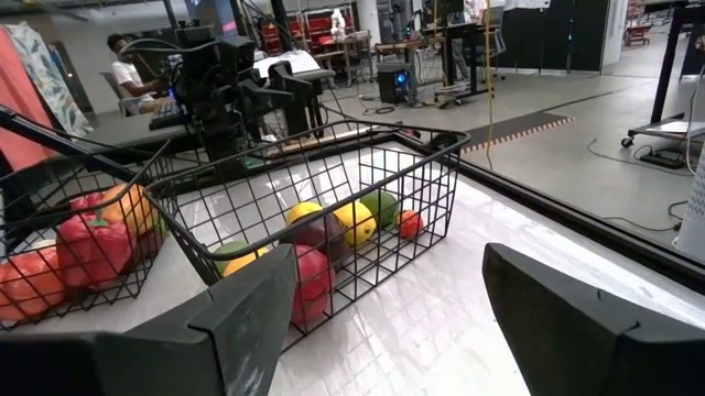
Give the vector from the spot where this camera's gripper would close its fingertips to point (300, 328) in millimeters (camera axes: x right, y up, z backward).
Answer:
(-61, -100, -223)

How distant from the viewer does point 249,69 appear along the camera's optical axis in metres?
0.58

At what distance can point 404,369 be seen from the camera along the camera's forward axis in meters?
0.28

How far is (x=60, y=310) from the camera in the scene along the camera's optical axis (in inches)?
16.75

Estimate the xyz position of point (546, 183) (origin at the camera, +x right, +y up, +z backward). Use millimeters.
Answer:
(1308, 113, -2448)

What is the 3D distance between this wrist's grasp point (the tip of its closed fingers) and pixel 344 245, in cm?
26.6

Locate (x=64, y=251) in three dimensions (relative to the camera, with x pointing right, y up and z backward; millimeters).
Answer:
(-320, -57, -393)

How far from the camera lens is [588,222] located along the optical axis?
1.299 ft

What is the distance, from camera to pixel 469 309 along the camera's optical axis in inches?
12.73

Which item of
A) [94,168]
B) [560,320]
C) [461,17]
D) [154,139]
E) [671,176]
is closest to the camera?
[560,320]

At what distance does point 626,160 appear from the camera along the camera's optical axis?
262.0 centimetres

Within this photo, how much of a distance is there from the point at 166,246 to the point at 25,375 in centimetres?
55.0

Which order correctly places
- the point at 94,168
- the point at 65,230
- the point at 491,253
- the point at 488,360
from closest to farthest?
the point at 491,253 < the point at 488,360 < the point at 65,230 < the point at 94,168

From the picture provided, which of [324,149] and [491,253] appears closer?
[491,253]

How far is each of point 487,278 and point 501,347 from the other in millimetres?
215

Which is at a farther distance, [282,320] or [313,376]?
[313,376]

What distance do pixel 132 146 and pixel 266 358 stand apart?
1.08 meters

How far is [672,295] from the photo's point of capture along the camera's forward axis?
30.3 cm

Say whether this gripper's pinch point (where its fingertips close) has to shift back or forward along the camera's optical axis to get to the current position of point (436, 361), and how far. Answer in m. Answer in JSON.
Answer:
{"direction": "forward", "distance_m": 0.169}

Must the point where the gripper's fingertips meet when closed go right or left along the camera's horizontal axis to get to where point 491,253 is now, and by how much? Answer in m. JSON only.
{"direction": "right", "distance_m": 0.028}

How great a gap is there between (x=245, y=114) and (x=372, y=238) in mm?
281

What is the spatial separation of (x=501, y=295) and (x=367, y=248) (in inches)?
13.67

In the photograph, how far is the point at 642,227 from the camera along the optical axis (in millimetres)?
1854

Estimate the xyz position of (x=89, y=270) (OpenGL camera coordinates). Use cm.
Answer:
(-30.1, -8.0, -40.4)

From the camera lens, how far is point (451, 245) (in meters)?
0.42

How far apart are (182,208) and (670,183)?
2781 mm
